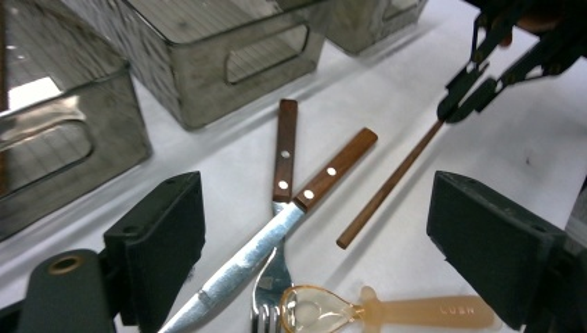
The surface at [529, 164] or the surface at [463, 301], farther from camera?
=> The surface at [529, 164].
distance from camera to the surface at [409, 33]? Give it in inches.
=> 14.9 inches.
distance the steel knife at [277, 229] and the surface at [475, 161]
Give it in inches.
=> 7.5 inches.
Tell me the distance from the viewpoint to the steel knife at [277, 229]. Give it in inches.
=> 7.7 inches.
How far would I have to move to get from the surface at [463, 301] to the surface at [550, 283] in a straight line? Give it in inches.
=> 5.3 inches.
